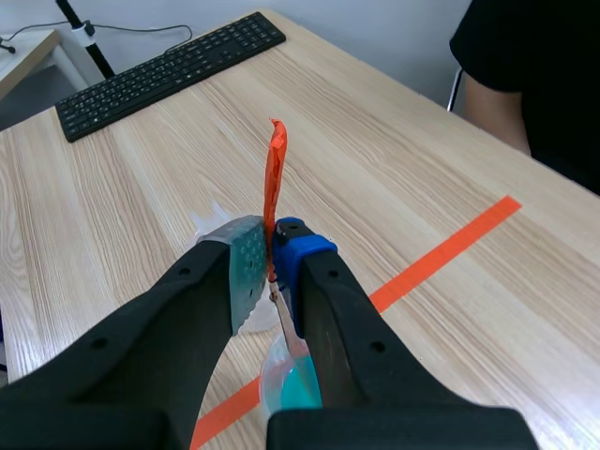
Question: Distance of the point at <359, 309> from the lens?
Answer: 7.6 centimetres

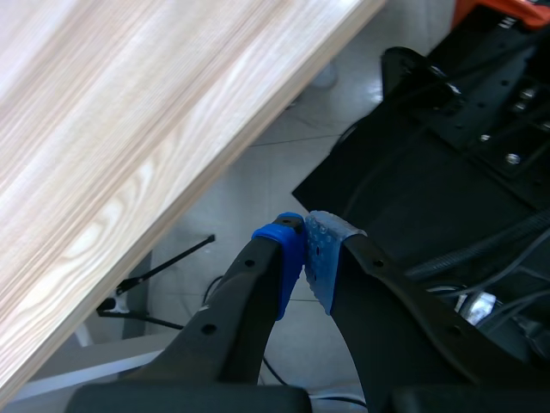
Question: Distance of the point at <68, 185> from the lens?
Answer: 22.9 centimetres

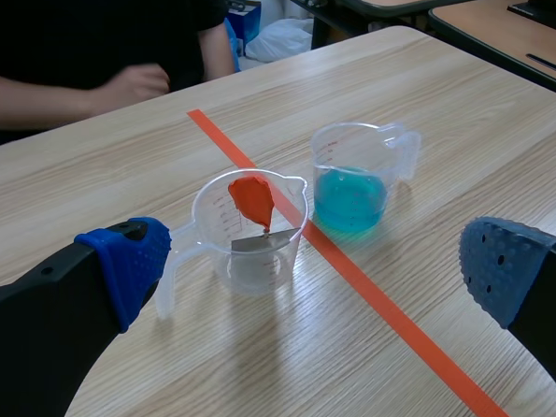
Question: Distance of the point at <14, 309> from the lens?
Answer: 6.3 centimetres

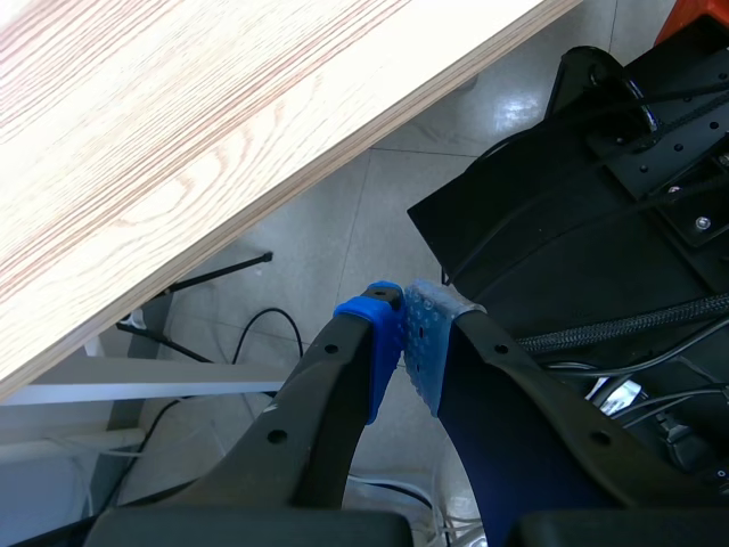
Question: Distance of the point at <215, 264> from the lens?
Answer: 106.7 centimetres

